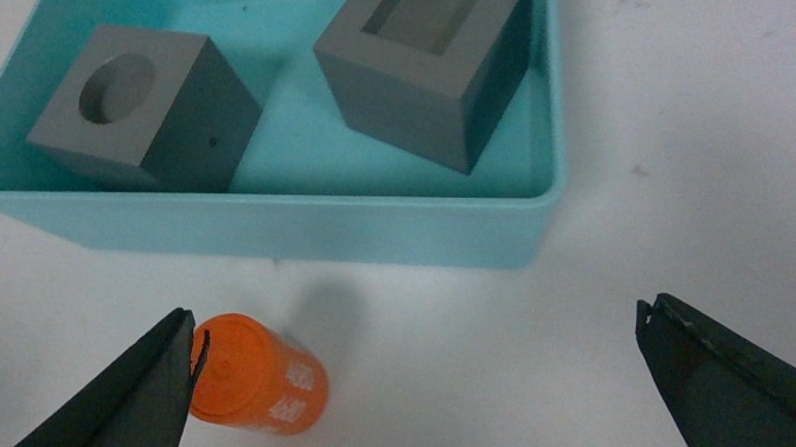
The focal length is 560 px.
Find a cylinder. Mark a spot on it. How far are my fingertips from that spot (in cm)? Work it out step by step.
Where the fingertips would meet: at (395, 313), depth ≈ 10.0 cm
Cylinder: at (255, 375), depth ≈ 22.7 cm
Forward = object depth - fingertip depth = 22.7 - 10.0 = 12.7 cm
Right of the fingertips ≈ -4.8 cm
Down from the fingertips ≈ 5.4 cm
Distance = √(forward² + right² + down²) = √(12.7² + (-4.8)² + 5.4²) = 14.6 cm
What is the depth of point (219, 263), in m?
0.352
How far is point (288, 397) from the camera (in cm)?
24.9
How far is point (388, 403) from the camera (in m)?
0.290
